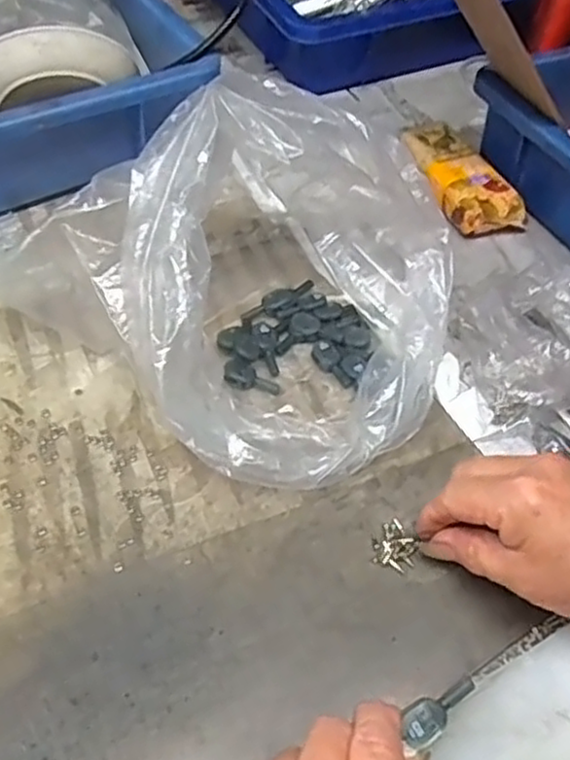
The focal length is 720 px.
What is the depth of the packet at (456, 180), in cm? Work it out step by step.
Endpoints: (415, 126), (521, 231)
Physical size: about 11.3 cm
Apparent size = sqrt((521 - 415)^2 + (231 - 126)^2) = 149 px
Depth = focal length * physical size / apparent size = 720 * 11.3 / 149 = 54.6 cm
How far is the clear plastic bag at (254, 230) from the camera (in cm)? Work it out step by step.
Endpoints: (267, 74), (267, 485)
Physical size: about 23.4 cm
Apparent size = 485 - 74 = 411 px
Depth = focal length * physical size / apparent size = 720 * 23.4 / 411 = 41.0 cm
